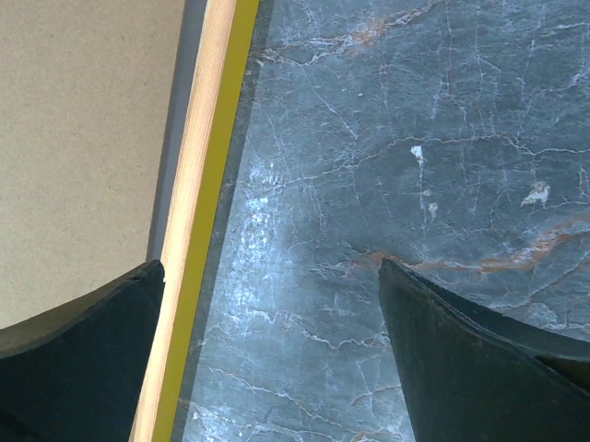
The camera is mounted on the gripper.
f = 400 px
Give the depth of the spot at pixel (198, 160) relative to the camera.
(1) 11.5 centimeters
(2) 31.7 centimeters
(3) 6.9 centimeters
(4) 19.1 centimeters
4
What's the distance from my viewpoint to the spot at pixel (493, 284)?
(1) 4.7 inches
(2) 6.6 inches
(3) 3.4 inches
2
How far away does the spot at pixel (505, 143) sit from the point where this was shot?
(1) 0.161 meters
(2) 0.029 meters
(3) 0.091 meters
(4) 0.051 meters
1
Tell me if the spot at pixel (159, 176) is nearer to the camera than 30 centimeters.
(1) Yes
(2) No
1
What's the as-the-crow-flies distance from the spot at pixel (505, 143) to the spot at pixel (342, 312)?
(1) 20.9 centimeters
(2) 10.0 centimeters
2
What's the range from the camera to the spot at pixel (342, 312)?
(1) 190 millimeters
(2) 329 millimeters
1
